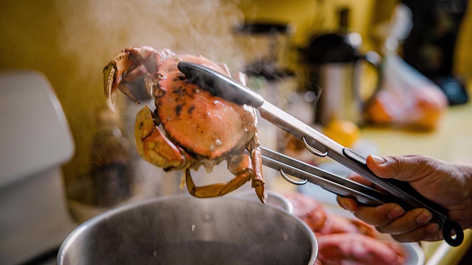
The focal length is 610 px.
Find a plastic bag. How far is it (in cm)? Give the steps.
Pixel: (403, 83)
Opposite edges: (396, 7), (412, 127)
Size in pixels = sqrt((412 - 396)^2 + (127 - 7)^2) = 121 px
Physical size: about 33.5 cm
Depth = focal length * physical size / size in pixels = 610 * 33.5 / 121 = 168.9 cm
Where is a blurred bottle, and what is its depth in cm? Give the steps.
Pixel: (110, 162)
Opposite edges: (109, 111), (111, 205)
Size in pixels = sqrt((111 - 109)^2 + (205 - 111)^2) = 94 px
Physical size: about 17.1 cm
Depth = focal length * physical size / size in pixels = 610 * 17.1 / 94 = 111.0 cm
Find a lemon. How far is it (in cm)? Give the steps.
Pixel: (342, 131)
Opposite edges: (324, 127), (359, 136)
Size in pixels = sqrt((359 - 324)^2 + (136 - 127)^2) = 36 px
Physical size: about 8.5 cm
Depth = focal length * physical size / size in pixels = 610 * 8.5 / 36 = 144.0 cm
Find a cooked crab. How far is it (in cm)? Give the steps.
Pixel: (187, 121)
Opposite edges: (117, 56), (265, 192)
Size in pixels = sqrt((265 - 117)^2 + (192 - 56)^2) = 201 px
Physical size: about 20.9 cm
Depth = focal length * physical size / size in pixels = 610 * 20.9 / 201 = 63.4 cm
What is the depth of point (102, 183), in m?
1.102
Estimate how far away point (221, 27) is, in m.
1.424
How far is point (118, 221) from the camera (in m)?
0.733
